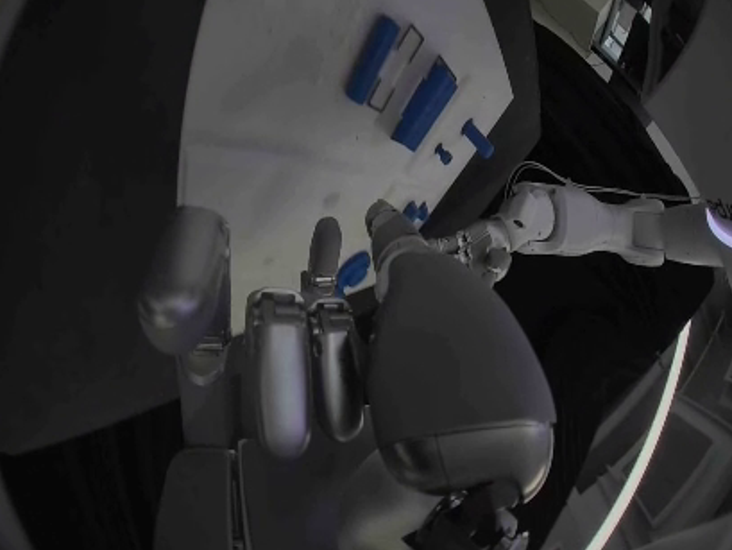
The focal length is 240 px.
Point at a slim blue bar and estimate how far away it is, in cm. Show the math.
Position in the image: (383, 36)
Edges: (353, 101), (390, 19)
Size in the image = √((390 - 353)² + (101 - 19)²) = 90 px
Real size ≈ 5.1 cm
Depth = focal length · real size / size in the image = 240 · 5.1 / 90 = 13.6 cm
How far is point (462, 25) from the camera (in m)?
0.16
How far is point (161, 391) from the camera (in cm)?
27.9
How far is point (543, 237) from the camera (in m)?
0.39
